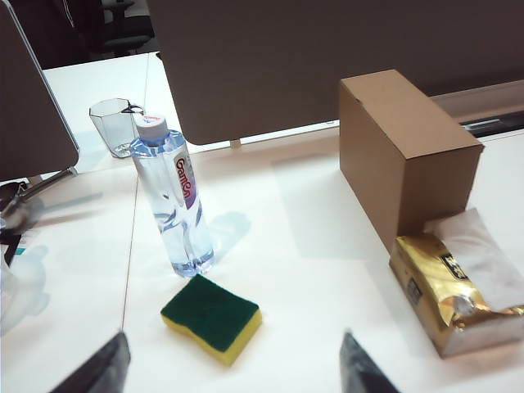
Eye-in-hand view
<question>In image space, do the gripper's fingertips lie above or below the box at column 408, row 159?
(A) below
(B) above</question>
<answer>A</answer>
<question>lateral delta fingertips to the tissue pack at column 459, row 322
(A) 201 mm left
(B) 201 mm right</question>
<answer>B</answer>
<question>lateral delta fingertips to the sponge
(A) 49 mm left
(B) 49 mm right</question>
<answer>A</answer>
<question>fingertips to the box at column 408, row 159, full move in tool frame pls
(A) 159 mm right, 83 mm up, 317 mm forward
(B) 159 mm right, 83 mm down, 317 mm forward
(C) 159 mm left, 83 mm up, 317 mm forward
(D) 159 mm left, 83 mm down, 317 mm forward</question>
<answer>B</answer>
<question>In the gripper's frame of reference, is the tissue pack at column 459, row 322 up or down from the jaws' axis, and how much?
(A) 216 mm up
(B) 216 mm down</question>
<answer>B</answer>
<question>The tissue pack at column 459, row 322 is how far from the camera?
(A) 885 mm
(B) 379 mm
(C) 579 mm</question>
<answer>B</answer>
